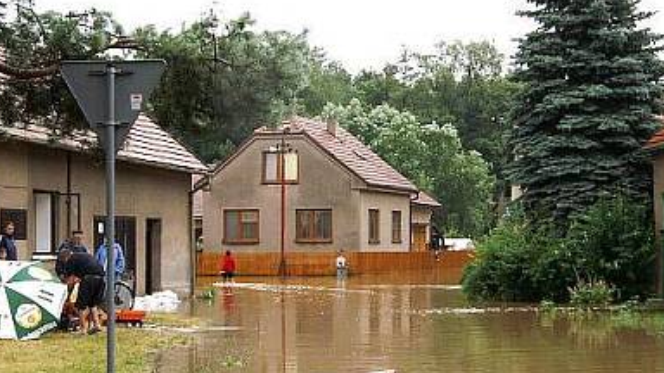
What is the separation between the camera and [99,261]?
24.0 meters

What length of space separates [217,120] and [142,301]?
645 inches

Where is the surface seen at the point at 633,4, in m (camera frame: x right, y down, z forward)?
(7.71, -4.69, 31.70)

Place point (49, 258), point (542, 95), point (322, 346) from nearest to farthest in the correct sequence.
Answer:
1. point (322, 346)
2. point (49, 258)
3. point (542, 95)

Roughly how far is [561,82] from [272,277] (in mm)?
23536

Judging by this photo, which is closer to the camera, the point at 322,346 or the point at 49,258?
the point at 322,346

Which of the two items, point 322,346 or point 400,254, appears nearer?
point 322,346

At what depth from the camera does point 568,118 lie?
3086cm

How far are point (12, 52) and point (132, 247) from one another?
1867cm

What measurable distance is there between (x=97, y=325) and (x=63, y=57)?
9889 mm

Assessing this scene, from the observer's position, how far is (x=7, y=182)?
24807mm

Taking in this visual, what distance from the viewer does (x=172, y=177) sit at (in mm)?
33465

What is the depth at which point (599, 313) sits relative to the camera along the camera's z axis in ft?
86.9

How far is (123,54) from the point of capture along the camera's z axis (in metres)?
13.2

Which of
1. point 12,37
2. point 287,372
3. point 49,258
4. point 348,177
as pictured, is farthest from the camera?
point 348,177

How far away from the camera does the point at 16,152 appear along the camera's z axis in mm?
25192

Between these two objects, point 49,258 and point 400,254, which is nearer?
point 49,258

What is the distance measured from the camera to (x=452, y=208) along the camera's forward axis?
7679 centimetres

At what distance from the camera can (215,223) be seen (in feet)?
193

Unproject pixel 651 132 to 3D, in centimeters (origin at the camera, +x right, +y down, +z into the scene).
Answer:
(808, -139, 3138)

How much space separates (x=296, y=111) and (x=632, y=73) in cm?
4051

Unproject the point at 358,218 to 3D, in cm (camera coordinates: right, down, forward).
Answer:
(119, 141, 5579)

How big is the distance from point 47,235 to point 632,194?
45.6 ft
